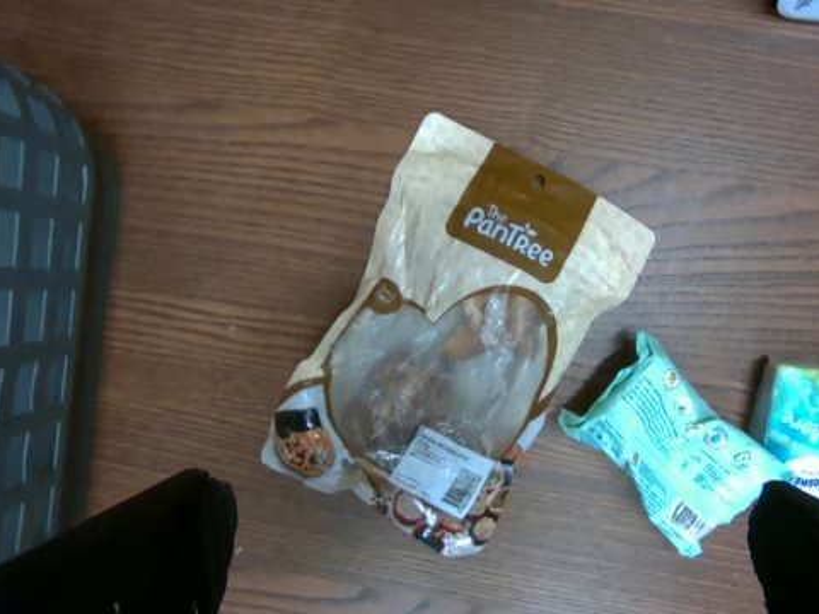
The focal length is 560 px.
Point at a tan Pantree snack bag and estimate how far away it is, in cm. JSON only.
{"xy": [509, 254], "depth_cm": 30.5}
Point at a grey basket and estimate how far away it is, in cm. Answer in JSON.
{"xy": [16, 161], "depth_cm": 24.9}
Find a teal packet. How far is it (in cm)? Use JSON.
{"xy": [698, 468], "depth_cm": 31.0}
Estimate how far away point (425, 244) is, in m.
0.31
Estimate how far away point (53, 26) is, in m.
0.34
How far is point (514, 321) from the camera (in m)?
0.31
